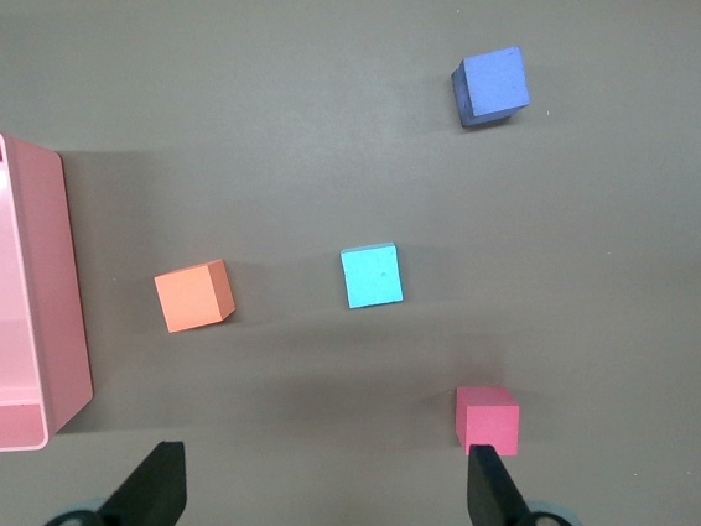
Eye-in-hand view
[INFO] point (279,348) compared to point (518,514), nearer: point (518,514)
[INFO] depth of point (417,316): 57 cm
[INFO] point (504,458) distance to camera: 59 cm
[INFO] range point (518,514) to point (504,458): 54 cm
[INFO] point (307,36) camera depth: 54 cm
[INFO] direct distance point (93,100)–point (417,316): 45 cm
